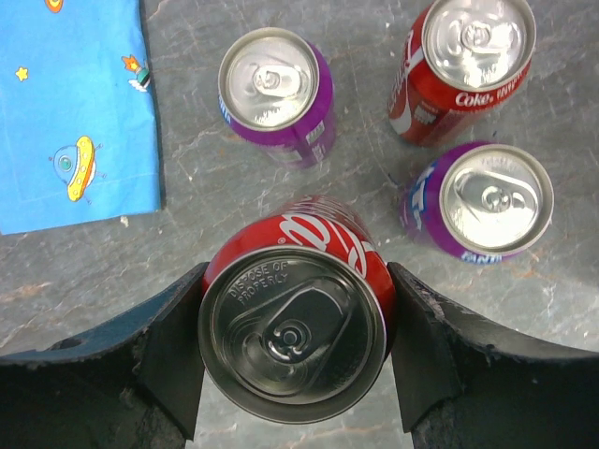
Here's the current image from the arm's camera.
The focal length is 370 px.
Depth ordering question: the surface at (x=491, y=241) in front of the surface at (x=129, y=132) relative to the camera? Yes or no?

Yes.

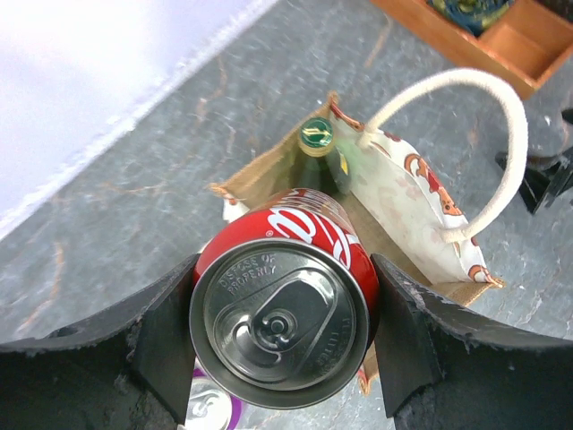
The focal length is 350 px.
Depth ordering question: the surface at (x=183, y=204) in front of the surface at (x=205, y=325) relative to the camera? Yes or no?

No.

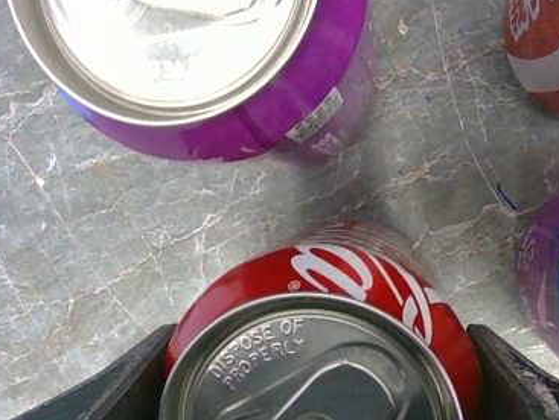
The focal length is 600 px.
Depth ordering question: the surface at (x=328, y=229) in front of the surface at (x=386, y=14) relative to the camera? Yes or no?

Yes.

